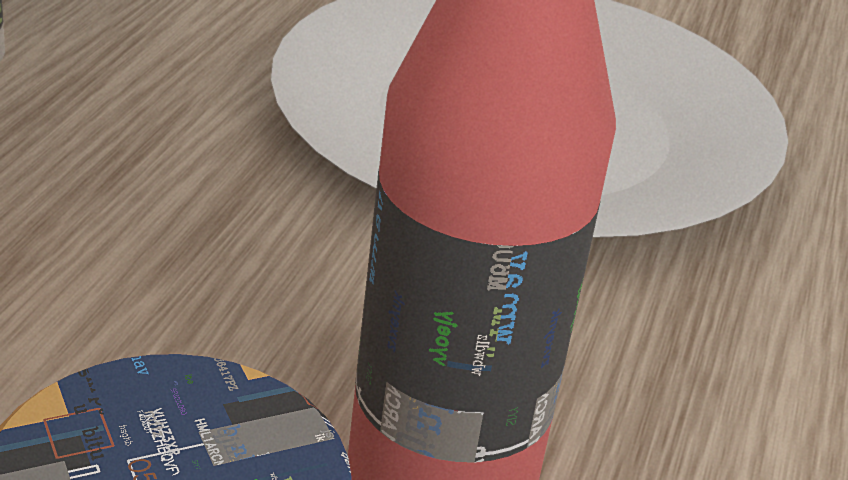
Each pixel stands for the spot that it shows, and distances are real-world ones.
* **est. distance the point at (488, 269) to the point at (334, 204):** 21.9 cm
* **the point at (159, 244) z-depth:** 52.8 cm
* **the point at (772, 185) observed depth:** 61.5 cm
* **farther from viewpoint the point at (334, 204) vs the point at (603, 6):** The point at (603, 6)
* **closest between the point at (602, 22) and the point at (559, 174):** The point at (559, 174)
* **the point at (488, 269) camera depth:** 35.3 cm
